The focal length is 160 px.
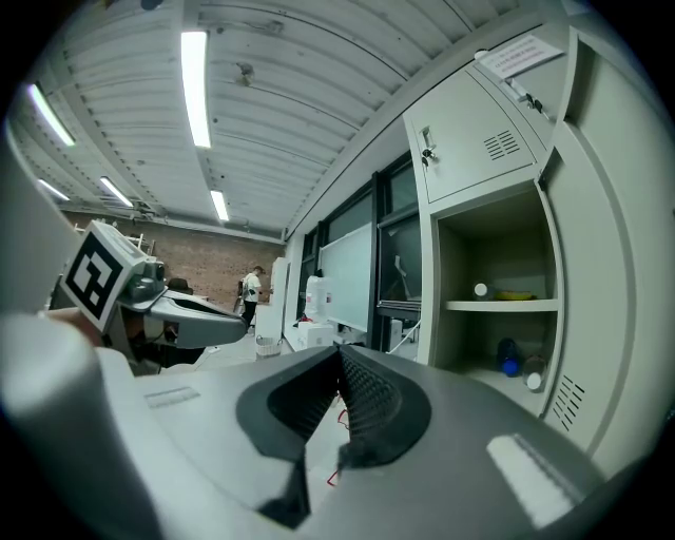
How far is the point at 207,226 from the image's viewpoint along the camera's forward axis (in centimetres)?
362.1

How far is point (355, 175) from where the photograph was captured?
185.0 cm

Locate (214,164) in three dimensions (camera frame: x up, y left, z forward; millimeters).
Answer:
(1635, 1946, 1835)

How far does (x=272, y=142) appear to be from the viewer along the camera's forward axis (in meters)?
1.60

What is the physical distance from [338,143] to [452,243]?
6.301 feet

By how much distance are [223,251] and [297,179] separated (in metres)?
3.17

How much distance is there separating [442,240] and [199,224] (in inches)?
210.46

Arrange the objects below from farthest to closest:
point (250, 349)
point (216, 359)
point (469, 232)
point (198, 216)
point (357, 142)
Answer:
1. point (198, 216)
2. point (250, 349)
3. point (216, 359)
4. point (357, 142)
5. point (469, 232)

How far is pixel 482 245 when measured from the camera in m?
0.50

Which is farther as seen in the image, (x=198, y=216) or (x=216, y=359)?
(x=198, y=216)

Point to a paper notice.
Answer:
(522, 51)

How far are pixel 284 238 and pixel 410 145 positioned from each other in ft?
14.82

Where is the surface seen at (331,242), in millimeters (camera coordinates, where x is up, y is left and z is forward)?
(506, 152, 2964)

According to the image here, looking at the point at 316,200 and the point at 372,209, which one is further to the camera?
the point at 316,200

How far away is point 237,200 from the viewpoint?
296.4 cm

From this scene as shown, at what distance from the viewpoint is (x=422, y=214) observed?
37.1 centimetres

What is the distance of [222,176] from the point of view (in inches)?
85.03

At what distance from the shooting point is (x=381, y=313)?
4.542 feet
